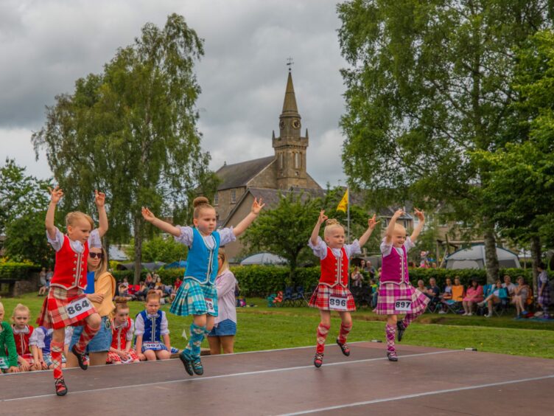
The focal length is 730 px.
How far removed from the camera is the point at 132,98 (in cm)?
4488

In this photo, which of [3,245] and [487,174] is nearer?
[487,174]

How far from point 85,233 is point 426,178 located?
24.0 m

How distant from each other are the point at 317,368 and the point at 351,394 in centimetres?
198

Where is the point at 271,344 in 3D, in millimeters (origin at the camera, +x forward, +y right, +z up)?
(15774, -120, -2947)

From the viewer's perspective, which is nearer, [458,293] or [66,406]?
[66,406]

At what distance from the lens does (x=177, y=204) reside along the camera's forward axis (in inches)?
1803

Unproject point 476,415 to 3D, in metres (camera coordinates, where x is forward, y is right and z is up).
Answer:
(6.41, 1.75, -1.82)

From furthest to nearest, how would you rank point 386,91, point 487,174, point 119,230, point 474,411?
1. point 119,230
2. point 386,91
3. point 487,174
4. point 474,411

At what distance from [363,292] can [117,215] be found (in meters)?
19.1

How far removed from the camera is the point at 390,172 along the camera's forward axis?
108ft

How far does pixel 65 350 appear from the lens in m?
10.1

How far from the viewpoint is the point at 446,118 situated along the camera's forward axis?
31113 millimetres

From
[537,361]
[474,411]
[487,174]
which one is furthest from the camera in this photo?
[487,174]

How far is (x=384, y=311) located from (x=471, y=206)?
2006cm

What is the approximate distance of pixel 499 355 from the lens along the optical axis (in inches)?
430

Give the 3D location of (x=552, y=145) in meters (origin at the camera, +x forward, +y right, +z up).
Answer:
(21.77, 8.20, 1.85)

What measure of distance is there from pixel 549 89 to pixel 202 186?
27.1m

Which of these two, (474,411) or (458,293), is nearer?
(474,411)

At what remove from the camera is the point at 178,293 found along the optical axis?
8.56 m

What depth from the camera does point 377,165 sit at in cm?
3280

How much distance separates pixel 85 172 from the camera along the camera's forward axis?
43.7m

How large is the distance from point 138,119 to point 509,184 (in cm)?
2700
